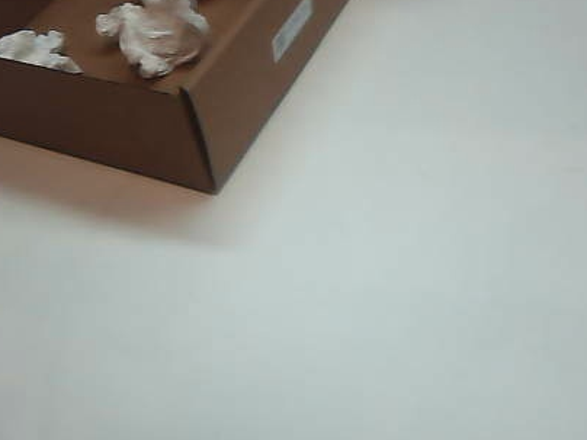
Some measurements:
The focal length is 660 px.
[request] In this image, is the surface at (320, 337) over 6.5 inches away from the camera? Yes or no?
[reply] Yes.
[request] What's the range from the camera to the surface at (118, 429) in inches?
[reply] 9.4
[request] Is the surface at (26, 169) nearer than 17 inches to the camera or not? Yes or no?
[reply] Yes.
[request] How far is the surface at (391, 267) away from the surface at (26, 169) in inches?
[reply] 7.8
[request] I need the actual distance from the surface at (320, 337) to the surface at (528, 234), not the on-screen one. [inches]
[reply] 3.7
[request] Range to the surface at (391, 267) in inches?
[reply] 10.6
